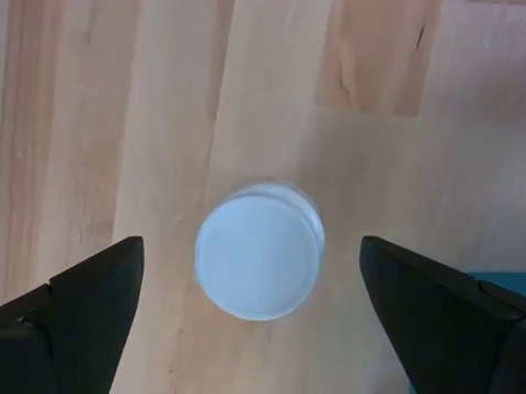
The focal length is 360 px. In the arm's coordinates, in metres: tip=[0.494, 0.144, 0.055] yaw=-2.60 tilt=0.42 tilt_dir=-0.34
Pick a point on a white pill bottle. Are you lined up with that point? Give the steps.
White pill bottle: at (260, 254)
Going straight down, the gripper lands at: (261, 255)
Offset right in the image ≈ 0.002 m
Offset up in the image ≈ 0.003 m
Image right, in the arm's axes = (cos(yaw), sin(yaw)) = (cos(-2.60), sin(-2.60)) = (-0.857, -0.516)
Image up, in the arm's axes = (-sin(yaw), cos(yaw)) = (0.516, -0.857)
Move = offset right · image right + offset up · image up = 0.002 · (-0.857, -0.516) + 0.003 · (0.516, -0.857) = (0.000, -0.004) m
Target = tip + move = (0.494, 0.144) + (0.000, -0.004) = (0.494, 0.140) m
Distance to move = √(0.000² + (-0.004)²) = 0.004 m
Lined up (within 0.02 m)? 0.004 < 0.02, so yes
